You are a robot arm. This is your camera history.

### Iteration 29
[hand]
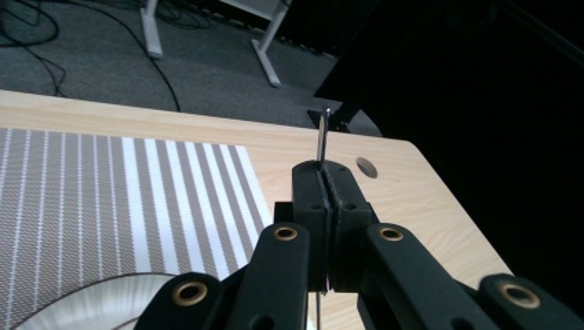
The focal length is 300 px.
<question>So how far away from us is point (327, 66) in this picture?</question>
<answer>264.4cm</answer>
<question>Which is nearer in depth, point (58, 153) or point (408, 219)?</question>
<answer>point (58, 153)</answer>
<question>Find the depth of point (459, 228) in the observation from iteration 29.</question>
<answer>57.9cm</answer>

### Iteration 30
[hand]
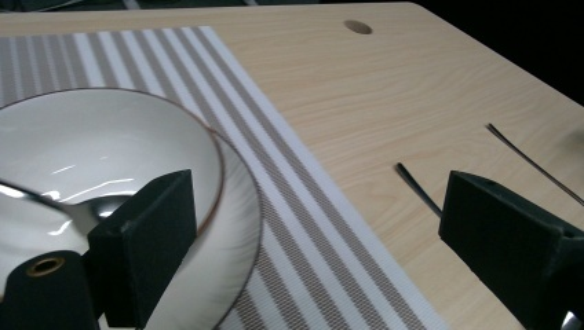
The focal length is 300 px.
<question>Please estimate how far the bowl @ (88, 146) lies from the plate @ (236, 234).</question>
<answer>9.7cm</answer>
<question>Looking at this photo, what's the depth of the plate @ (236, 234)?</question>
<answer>18.7cm</answer>
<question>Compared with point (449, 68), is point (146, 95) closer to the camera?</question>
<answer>yep</answer>
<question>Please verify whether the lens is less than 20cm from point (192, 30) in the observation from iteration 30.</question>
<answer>nope</answer>
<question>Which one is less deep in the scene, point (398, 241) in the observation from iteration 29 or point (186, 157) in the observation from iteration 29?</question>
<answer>point (398, 241) in the observation from iteration 29</answer>
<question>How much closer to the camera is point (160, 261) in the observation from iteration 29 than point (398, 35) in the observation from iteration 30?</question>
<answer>24.5cm</answer>
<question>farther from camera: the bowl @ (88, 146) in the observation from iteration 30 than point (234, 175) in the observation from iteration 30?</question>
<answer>nope</answer>
